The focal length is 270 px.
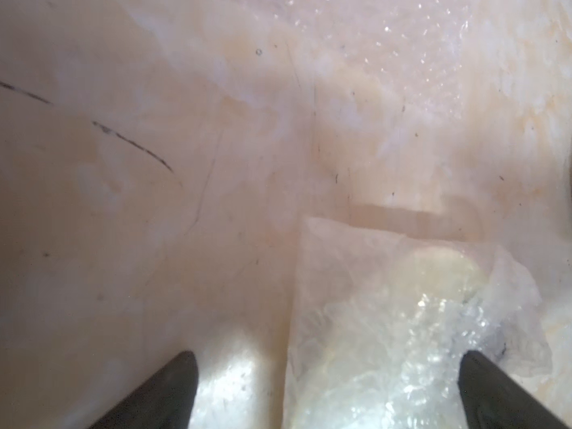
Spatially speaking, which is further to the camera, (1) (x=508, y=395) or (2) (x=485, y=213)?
(2) (x=485, y=213)

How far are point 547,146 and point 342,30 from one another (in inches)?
8.35

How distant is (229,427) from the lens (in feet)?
0.354

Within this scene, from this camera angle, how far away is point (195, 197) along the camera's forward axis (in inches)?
3.95

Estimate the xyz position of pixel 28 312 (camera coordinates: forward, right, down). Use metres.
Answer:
(0.086, -0.069, 0.025)

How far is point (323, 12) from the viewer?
116mm

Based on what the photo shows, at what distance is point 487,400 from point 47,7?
159 millimetres

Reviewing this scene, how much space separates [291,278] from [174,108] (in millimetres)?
72

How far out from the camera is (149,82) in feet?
0.310

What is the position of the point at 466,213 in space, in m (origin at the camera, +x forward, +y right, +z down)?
(0.159, 0.116, 0.000)

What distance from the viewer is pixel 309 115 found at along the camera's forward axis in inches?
4.55

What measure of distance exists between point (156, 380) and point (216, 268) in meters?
0.035

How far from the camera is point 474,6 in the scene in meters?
0.154

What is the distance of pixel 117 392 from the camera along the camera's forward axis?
94mm

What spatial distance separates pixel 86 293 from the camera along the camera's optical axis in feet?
0.297

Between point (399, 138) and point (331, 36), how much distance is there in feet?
0.184

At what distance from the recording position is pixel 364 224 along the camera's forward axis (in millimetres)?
128

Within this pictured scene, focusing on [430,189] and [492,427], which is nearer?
[492,427]

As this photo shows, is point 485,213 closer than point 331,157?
No

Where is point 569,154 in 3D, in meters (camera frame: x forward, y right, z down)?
(0.216, 0.264, -0.053)

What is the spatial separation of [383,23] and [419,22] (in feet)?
0.086

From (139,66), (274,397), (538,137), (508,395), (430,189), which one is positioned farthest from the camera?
(538,137)

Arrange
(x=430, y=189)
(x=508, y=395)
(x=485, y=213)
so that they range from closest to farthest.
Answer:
(x=508, y=395) < (x=430, y=189) < (x=485, y=213)
